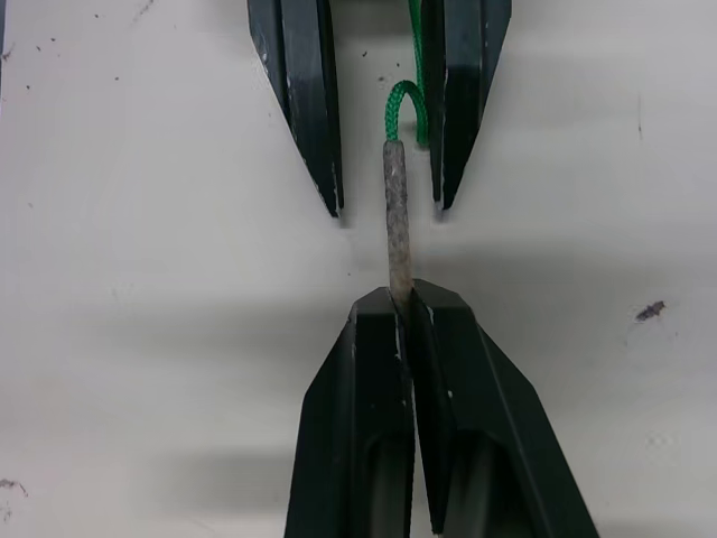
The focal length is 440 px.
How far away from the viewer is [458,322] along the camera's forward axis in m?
0.07

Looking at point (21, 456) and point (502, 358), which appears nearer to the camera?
point (502, 358)

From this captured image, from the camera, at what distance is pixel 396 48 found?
11.0cm

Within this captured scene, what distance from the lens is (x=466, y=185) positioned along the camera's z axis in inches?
4.16

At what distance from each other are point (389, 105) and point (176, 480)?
0.10 m

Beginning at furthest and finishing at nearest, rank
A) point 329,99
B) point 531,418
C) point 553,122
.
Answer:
point 553,122 > point 329,99 > point 531,418

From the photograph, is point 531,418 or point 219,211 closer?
point 531,418

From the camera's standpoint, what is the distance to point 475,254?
10.4 cm

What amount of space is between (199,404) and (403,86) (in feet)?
0.29

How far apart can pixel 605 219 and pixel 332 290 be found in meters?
0.07

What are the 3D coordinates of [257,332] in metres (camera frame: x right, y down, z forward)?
(-0.024, 0.016, 0.104)

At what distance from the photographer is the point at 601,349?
0.335ft

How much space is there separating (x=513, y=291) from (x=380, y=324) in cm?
4.4

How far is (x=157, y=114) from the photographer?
0.11 metres

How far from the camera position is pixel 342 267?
0.10 meters

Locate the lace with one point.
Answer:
[397, 213]

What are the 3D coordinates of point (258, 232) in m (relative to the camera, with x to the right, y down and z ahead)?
(-0.025, -0.008, 0.108)

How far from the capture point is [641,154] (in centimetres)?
10.9
